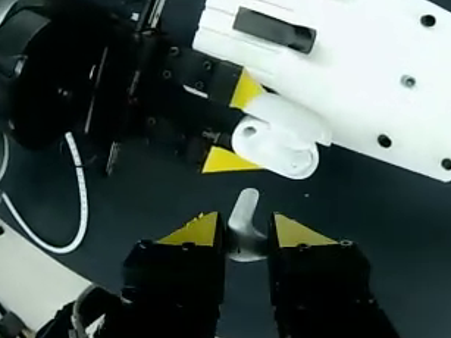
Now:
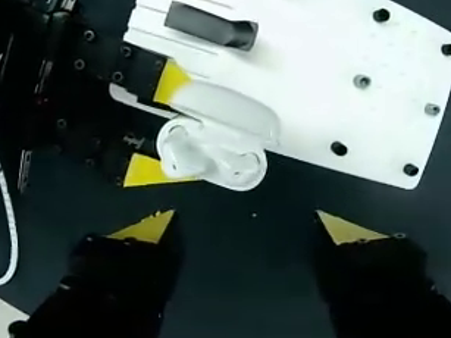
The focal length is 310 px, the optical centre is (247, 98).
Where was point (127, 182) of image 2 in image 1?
[205, 169]
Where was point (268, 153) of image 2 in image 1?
[320, 148]
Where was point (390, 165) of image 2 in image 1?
[429, 158]
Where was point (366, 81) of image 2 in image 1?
[411, 81]
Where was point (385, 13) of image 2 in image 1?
[432, 19]
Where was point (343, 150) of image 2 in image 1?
[387, 143]
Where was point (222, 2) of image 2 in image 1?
[284, 5]
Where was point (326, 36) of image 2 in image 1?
[378, 38]
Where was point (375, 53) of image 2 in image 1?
[421, 56]
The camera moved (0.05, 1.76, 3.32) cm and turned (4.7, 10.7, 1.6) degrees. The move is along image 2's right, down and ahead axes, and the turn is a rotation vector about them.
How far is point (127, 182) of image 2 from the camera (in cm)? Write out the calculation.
In image 1: (205, 169)
Lens distortion: too large to triangulate
Estimated depth ≈ 13.4 cm
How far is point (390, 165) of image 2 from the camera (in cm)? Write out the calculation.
In image 1: (429, 158)
Lens distortion: too large to triangulate
Estimated depth ≈ 26.0 cm
